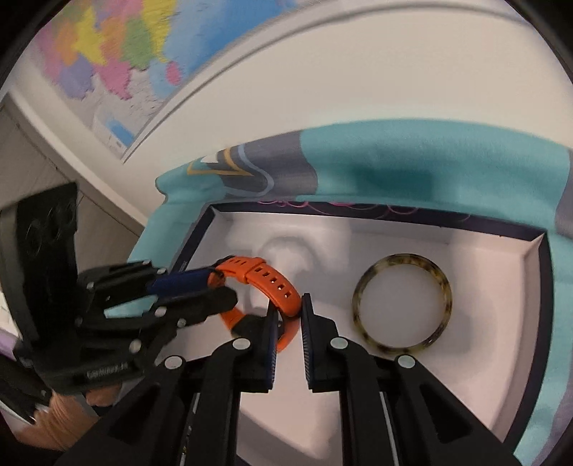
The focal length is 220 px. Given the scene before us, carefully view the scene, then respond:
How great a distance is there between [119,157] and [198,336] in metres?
0.634

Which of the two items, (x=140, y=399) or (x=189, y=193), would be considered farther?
(x=189, y=193)

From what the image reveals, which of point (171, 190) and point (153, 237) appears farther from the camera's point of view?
point (171, 190)

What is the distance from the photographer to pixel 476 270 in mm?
96

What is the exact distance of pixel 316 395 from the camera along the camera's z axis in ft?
0.370

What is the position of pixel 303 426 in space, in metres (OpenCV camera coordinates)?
(0.010, 0.111, 0.104)

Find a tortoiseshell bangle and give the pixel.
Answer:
(401, 308)

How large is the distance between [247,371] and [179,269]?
182 mm

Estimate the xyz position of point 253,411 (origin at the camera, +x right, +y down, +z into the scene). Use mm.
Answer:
(-25, 116, 124)

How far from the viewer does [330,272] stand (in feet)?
0.492

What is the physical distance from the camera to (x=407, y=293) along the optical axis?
11.6 cm

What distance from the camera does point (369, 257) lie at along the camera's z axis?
14.0cm

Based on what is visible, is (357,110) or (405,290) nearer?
(405,290)

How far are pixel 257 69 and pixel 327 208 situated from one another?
0.145 meters

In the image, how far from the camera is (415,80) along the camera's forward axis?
0.102 meters

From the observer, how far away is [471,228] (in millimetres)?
93

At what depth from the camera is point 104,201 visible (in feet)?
3.161

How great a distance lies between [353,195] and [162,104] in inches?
11.40
